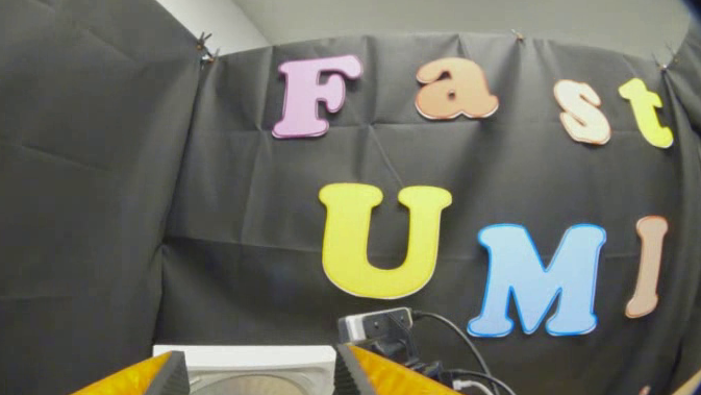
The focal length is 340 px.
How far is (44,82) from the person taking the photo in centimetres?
50.4

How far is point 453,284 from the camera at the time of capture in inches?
30.51

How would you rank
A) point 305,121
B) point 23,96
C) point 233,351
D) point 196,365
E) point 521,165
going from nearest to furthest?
1. point 196,365
2. point 233,351
3. point 23,96
4. point 521,165
5. point 305,121

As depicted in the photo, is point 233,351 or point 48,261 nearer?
point 233,351

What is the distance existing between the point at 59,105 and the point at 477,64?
121.4 cm

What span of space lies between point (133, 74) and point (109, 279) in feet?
2.38

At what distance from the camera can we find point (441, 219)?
2.743 ft

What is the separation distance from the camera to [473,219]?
2.680ft

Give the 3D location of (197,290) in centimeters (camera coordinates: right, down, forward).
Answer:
(-43.5, 31.2, 85.9)

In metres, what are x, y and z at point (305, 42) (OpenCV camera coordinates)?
(-0.135, -0.680, 1.154)

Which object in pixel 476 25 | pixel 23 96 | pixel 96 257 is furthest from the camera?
pixel 476 25

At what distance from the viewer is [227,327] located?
814 millimetres

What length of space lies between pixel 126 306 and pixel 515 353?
1071 millimetres

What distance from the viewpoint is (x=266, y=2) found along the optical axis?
2322 millimetres

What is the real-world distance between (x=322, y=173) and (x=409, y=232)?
1.027ft

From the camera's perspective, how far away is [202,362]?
27.9 cm

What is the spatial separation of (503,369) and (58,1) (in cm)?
162.9

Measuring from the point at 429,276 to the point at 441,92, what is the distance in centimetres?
59.9

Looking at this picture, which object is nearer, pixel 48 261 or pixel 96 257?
pixel 48 261

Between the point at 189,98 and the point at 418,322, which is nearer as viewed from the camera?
the point at 418,322

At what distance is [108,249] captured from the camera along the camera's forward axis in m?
0.70

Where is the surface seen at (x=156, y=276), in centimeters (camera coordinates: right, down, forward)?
(-58.7, 28.4, 87.2)

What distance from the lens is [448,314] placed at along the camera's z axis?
0.75 meters
